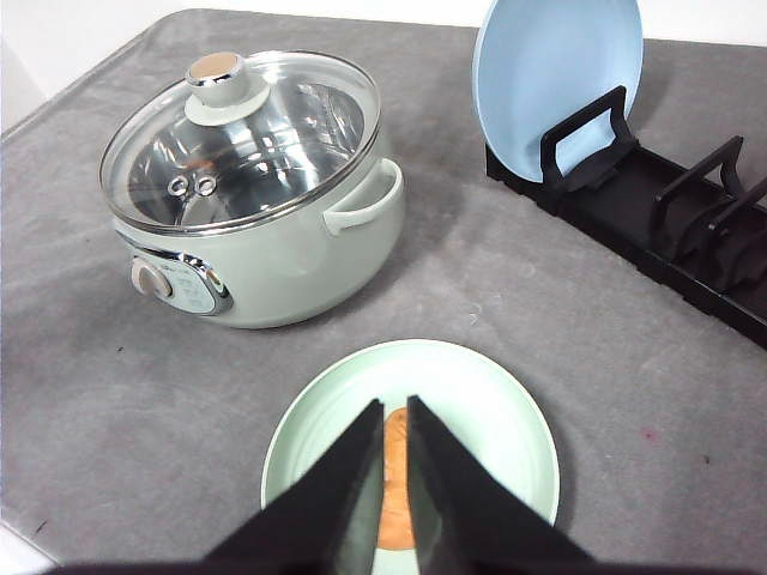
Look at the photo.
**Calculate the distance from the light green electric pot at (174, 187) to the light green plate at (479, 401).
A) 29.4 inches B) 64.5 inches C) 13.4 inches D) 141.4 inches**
C)

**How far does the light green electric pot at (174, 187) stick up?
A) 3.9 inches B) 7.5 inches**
B)

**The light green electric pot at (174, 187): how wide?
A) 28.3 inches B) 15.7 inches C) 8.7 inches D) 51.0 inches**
C)

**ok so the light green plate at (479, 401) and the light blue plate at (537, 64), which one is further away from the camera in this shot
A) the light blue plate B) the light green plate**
A)

